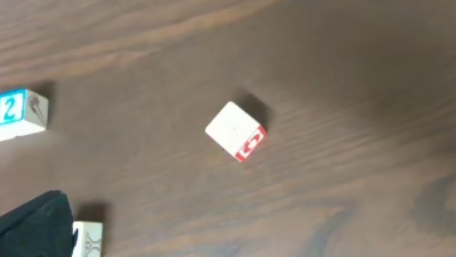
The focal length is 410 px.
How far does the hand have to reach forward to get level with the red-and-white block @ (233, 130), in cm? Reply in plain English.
Looks like 18.3 centimeters.
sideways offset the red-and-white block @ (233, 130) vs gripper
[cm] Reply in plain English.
2.4 centimeters left.
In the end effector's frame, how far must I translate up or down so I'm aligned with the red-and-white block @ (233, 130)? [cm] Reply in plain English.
The gripper should go 9.1 centimeters down.
